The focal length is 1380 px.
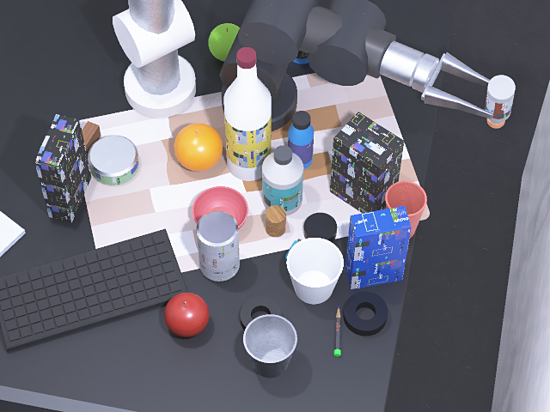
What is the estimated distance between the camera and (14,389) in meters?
1.90

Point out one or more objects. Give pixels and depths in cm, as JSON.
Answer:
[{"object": "box", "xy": [63, 167], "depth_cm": 218.9}]

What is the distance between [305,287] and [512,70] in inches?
58.14

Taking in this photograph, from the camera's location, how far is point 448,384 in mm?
3010

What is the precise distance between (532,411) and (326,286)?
376mm

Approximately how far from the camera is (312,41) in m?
2.22

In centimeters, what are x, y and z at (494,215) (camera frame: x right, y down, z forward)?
(51.4, 2.3, 323.4)

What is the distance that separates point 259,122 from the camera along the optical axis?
7.271 ft

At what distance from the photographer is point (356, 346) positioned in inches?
86.43

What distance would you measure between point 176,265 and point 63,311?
19.7 cm

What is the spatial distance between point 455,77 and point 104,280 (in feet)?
4.83

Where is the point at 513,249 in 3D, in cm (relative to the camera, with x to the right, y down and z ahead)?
(54.4, 9.9, 315.6)

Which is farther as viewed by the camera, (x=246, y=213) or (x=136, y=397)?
(x=246, y=213)

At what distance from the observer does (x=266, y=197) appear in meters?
2.29

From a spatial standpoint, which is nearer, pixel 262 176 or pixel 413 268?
pixel 262 176

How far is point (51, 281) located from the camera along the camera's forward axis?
7.332 feet

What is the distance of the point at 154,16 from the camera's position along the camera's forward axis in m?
2.22
